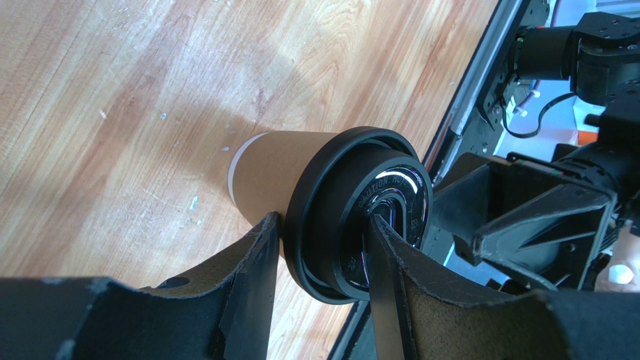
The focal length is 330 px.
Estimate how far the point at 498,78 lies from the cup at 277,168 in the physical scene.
Looks like 37.1 centimeters.
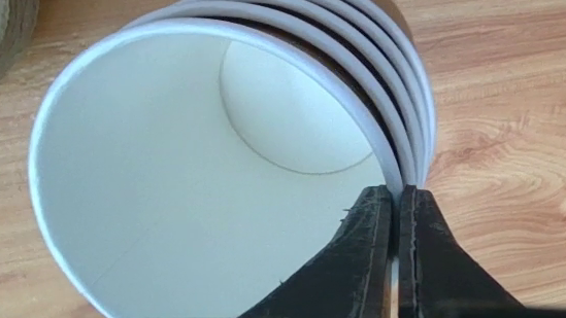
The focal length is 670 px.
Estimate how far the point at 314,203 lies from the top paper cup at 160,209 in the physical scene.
Looks like 4.7 centimeters.
